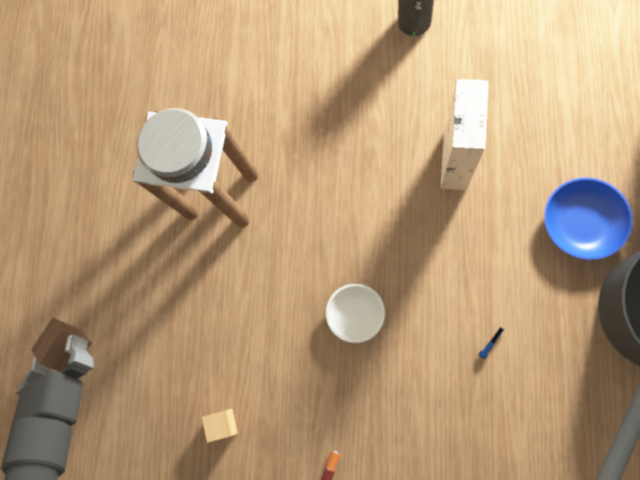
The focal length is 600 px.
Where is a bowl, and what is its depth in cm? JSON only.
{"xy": [355, 313], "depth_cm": 85.2}
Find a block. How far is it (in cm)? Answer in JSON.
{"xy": [56, 344], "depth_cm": 77.2}
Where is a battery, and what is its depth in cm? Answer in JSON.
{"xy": [331, 465], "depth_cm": 80.4}
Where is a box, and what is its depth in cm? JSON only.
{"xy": [464, 134], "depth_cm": 71.2}
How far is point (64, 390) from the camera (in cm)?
73.1
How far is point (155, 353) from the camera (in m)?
0.88
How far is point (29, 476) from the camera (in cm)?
66.8
